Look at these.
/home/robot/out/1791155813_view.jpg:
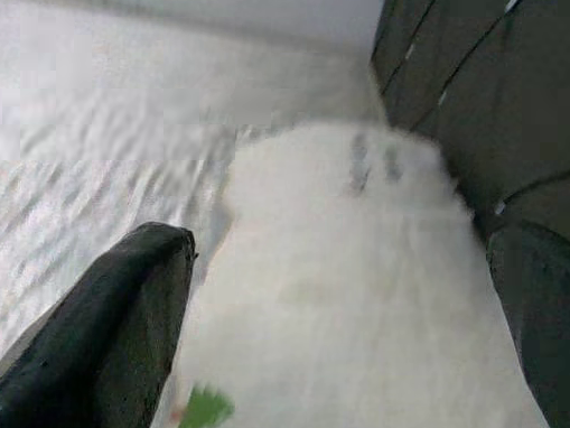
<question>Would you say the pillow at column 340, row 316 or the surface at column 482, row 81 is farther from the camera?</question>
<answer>The surface at column 482, row 81.</answer>
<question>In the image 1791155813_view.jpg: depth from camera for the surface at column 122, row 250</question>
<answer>0.080 metres.</answer>
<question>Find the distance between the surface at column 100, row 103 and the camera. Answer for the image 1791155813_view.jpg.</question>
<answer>0.904 metres.</answer>
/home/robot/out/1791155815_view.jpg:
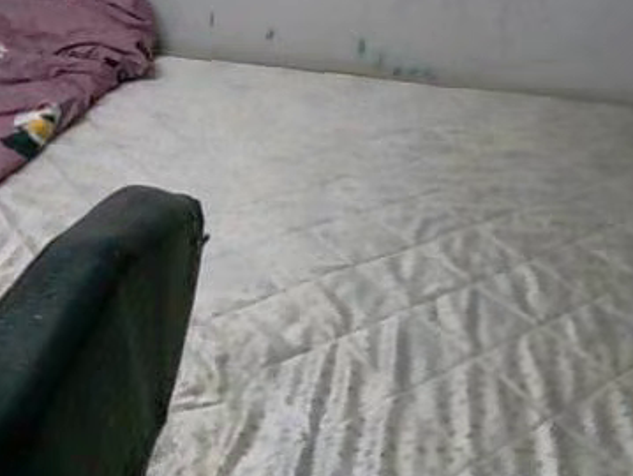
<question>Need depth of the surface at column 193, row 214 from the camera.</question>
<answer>0.096 metres.</answer>
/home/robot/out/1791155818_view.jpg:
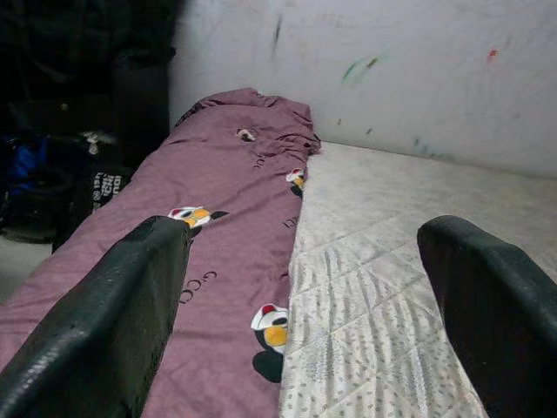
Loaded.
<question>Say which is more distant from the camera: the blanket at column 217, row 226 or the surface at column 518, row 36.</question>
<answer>The surface at column 518, row 36.</answer>
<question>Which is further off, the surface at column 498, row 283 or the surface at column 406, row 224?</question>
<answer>The surface at column 406, row 224.</answer>
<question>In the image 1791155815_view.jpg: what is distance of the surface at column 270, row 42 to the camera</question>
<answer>1.395 metres.</answer>
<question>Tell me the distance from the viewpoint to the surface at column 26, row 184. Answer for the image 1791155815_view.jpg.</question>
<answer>0.968 metres.</answer>
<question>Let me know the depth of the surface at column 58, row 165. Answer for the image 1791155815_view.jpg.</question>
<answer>1.018 metres.</answer>
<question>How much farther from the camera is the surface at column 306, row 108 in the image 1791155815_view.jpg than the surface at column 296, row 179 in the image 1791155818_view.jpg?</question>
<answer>0.241 metres.</answer>
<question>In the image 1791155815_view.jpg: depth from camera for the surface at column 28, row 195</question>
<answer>0.947 metres.</answer>
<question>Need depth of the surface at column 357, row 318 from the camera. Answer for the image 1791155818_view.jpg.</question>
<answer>0.607 metres.</answer>
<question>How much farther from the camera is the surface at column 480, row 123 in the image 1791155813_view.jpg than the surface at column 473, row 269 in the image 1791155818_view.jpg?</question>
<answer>0.473 metres.</answer>
